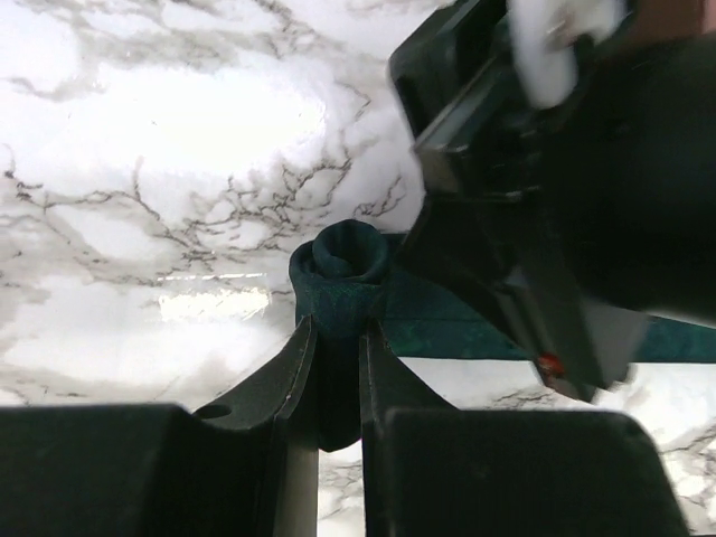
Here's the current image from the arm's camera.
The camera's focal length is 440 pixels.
The z-distance from the camera to pixel x=545, y=113 is seven centimetres.
The z-distance from the camera to pixel x=613, y=124 is eight centimetres.
The z-distance from the camera to pixel x=587, y=190 is eight centimetres.
